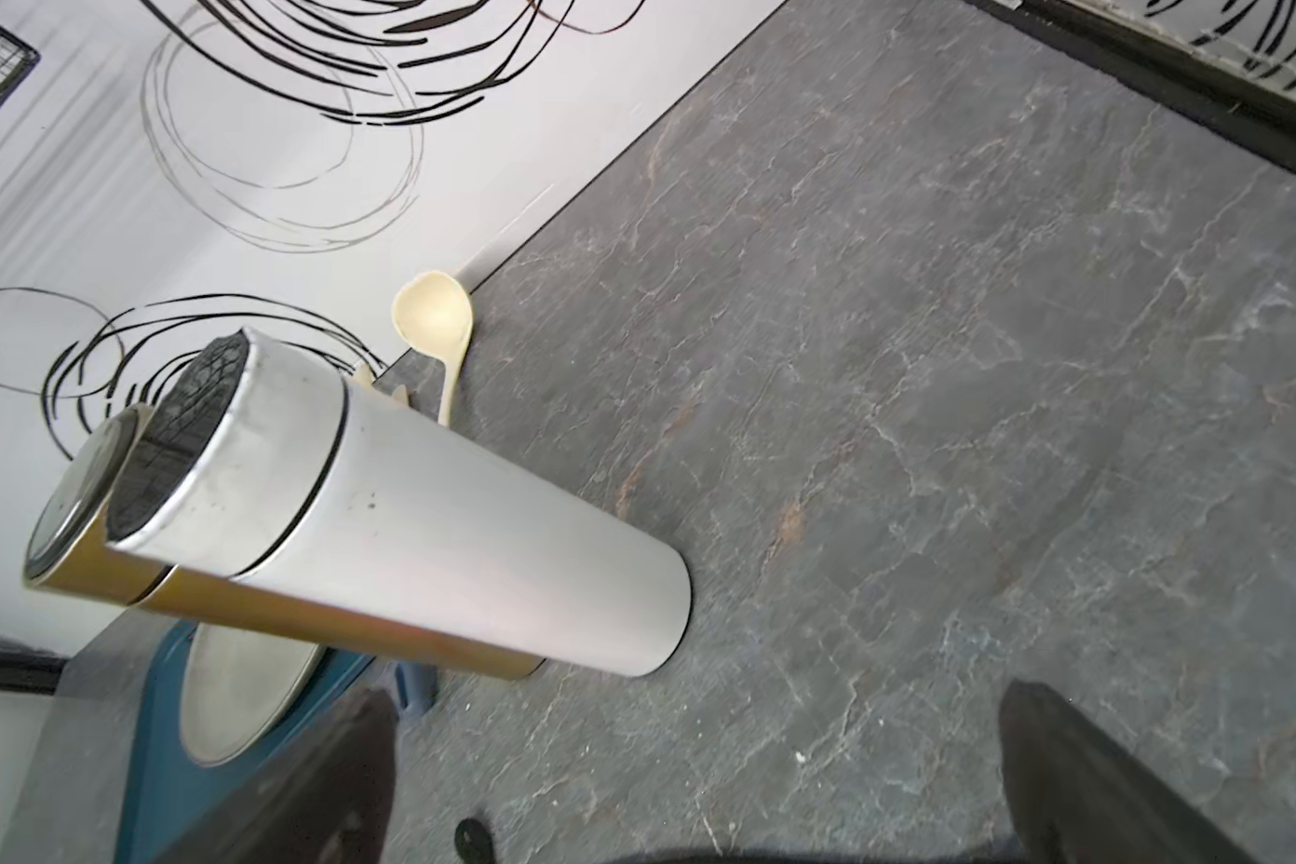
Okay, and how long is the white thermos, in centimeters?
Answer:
~22.3 cm
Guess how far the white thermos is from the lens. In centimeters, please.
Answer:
~20.8 cm
